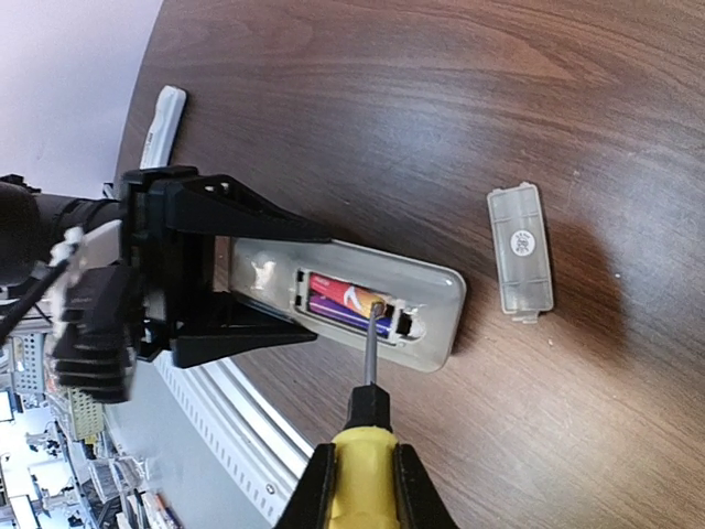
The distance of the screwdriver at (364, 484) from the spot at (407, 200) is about 14.9 centimeters.
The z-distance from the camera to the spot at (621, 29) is 11.7 centimeters.
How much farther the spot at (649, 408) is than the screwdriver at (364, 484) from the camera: 4.8 centimeters.
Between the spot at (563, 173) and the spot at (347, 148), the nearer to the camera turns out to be the spot at (563, 173).
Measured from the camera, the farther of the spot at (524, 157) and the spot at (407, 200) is the spot at (407, 200).
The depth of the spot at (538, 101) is 14.8 centimeters.
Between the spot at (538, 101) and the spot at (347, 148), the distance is 11.4 centimeters.
